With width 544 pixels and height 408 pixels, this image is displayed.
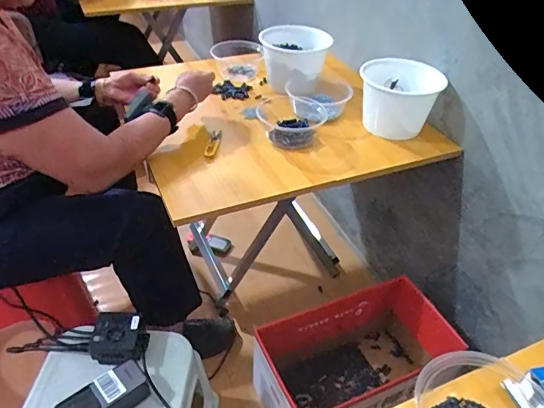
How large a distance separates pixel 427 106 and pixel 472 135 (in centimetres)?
10.5

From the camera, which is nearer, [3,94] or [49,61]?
[3,94]

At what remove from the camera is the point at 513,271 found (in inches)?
33.96

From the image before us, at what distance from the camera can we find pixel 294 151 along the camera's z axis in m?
0.886

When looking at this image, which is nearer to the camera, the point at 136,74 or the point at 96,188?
the point at 96,188

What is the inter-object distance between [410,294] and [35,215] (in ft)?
2.576

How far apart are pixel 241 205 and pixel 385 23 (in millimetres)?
605

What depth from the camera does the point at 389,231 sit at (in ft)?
4.139

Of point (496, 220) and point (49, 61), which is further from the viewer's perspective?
point (49, 61)

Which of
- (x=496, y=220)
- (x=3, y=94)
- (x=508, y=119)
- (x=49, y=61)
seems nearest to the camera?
(x=3, y=94)

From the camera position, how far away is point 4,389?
1.020 meters

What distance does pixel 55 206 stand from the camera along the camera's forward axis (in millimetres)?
825

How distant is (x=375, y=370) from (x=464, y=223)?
0.410 m

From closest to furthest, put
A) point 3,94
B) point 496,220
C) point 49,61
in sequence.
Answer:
1. point 3,94
2. point 496,220
3. point 49,61

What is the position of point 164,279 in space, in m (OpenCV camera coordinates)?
(-0.233, 0.163, 0.974)

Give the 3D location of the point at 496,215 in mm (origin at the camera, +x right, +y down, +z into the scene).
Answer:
(443, 22, 891)

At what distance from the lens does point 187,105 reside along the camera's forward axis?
0.887 meters

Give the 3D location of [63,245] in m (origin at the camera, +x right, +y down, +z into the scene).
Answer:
(-0.388, 0.078, 0.843)

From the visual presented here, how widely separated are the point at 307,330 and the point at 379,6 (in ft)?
2.498

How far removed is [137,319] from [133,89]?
529 millimetres

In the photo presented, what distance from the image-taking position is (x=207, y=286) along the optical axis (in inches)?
56.22

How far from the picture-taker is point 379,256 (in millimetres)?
1293

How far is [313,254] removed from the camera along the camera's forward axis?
1305mm
